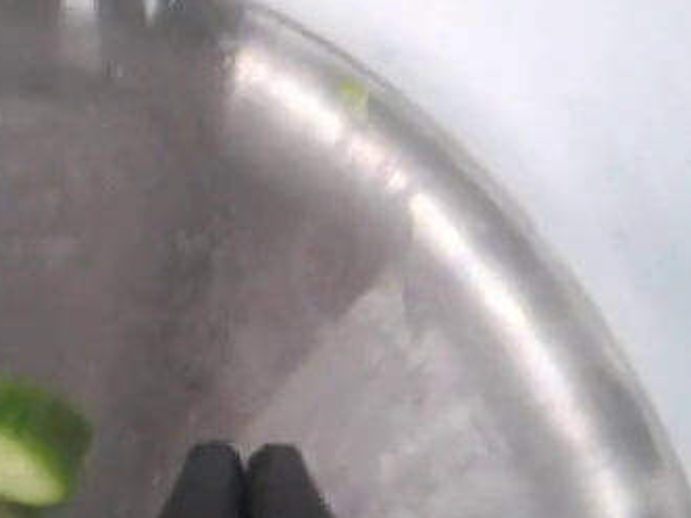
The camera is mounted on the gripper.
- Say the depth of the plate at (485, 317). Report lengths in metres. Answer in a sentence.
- Relative to the camera, the plate at (485, 317) sits at a depth of 0.235 metres.
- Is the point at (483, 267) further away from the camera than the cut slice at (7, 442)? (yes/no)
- yes
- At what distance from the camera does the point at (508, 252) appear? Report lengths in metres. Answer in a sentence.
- Along the camera's viewing axis, the point at (508, 252) is 0.240 metres out.
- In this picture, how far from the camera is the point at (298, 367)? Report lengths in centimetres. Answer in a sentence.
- The range from the camera to the point at (298, 367) is 21.2 centimetres.
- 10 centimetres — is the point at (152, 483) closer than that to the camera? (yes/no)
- no
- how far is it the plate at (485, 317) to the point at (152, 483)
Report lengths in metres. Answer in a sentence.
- The vector from the plate at (485, 317) to the point at (152, 483) has a length of 0.087 metres.
